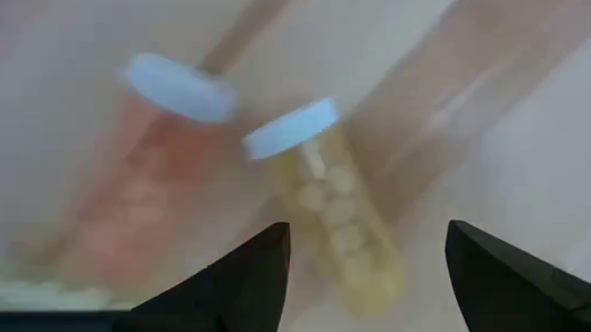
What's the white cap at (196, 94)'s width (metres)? About 0.015 metres
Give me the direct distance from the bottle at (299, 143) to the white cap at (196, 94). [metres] About 0.035 metres
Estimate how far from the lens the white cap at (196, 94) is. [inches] About 4.4 inches
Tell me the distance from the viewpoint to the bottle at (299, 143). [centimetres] About 11.1 centimetres
